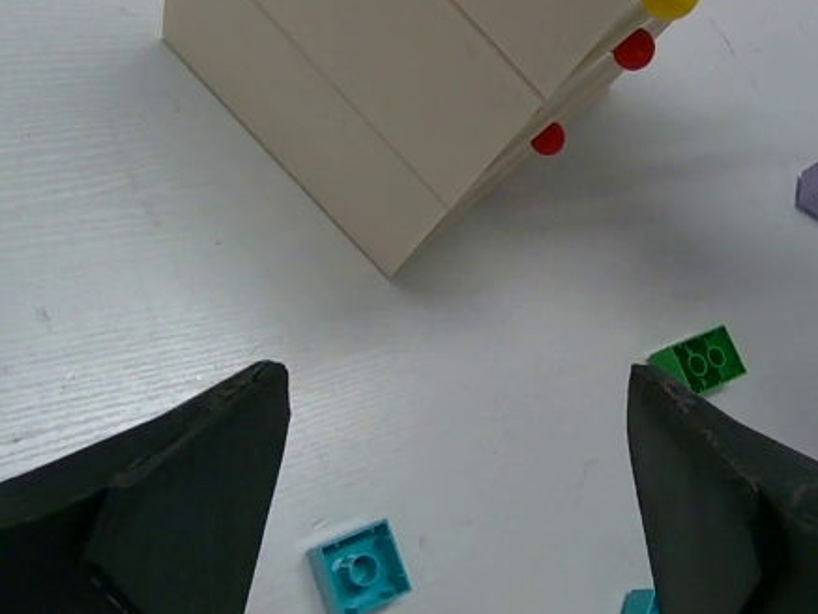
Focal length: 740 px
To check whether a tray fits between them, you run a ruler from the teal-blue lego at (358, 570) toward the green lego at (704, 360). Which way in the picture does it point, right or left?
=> right
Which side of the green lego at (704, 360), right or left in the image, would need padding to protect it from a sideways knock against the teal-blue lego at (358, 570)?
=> left
